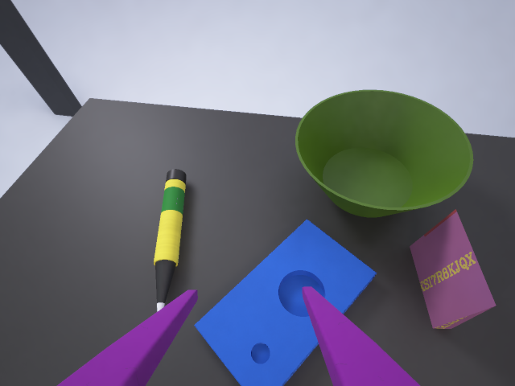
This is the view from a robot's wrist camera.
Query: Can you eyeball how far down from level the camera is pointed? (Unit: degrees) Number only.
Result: 53
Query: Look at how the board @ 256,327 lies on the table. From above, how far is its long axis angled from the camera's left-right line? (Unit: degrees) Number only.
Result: 44
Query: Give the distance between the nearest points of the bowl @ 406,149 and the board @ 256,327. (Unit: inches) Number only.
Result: 0.9
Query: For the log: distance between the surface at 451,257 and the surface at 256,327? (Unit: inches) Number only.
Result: 4.8
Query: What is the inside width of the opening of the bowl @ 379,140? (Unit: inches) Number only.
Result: 4.6
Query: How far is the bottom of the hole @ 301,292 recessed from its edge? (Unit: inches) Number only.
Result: 0.3
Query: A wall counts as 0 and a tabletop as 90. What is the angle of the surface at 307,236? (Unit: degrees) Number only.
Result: 90
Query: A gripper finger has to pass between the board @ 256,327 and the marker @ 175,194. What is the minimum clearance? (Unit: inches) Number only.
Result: 0.9
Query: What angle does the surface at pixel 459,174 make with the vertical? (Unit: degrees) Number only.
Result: 26
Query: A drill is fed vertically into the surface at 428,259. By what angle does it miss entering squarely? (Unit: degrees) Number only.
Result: 78
